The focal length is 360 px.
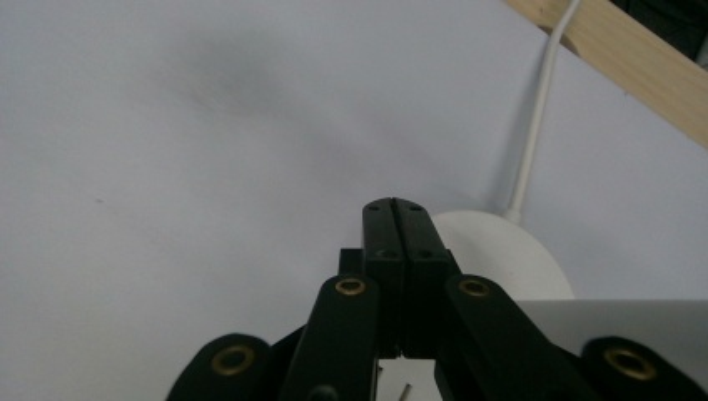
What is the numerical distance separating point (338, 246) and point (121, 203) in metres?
0.101

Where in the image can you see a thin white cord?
(538,109)

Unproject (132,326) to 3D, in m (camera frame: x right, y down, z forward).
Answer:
(-0.093, 0.053, 0.152)

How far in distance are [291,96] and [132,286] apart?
0.118 metres

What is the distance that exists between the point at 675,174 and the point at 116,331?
31.6cm

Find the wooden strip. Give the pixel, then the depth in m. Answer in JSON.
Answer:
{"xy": [616, 57], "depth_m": 0.242}

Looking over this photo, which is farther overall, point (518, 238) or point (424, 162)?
point (424, 162)

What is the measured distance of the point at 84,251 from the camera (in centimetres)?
15.6

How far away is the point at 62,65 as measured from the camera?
0.579 ft

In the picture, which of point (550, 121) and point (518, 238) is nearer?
point (518, 238)

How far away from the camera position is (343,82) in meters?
0.201

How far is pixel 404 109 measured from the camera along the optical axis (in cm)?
20.4

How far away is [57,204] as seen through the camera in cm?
16.0

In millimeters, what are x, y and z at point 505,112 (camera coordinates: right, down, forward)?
(90, -52, 215)

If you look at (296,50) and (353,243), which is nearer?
(353,243)

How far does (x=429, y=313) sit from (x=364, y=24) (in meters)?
0.189

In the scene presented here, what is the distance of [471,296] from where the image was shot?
0.223 ft

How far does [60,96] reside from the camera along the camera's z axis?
0.172 meters

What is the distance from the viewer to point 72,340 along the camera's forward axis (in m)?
0.147
